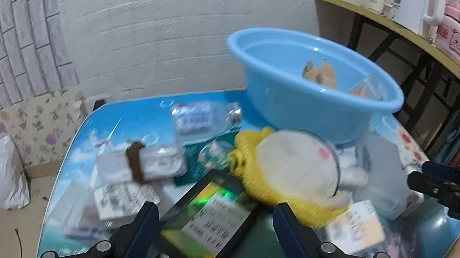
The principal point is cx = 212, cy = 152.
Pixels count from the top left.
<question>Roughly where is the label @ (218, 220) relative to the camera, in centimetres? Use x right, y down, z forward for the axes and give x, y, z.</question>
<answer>(0.3, 5.1, 14.7)</answer>
